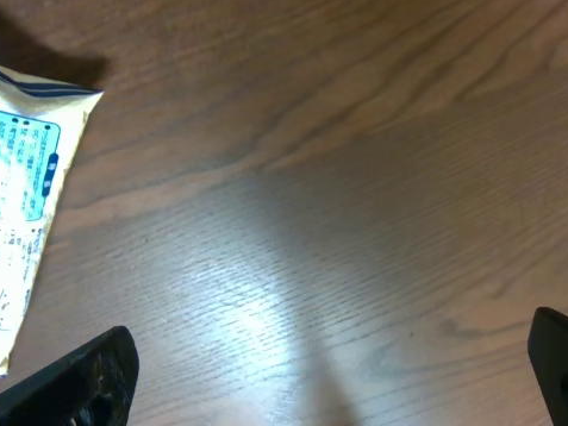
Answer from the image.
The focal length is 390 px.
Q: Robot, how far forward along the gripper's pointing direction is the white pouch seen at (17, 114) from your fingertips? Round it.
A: The white pouch: 5 inches.
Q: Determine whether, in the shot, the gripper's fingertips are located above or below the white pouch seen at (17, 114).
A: In the shot, the gripper's fingertips are below the white pouch seen at (17, 114).
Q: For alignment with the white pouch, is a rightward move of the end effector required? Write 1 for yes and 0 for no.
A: 0
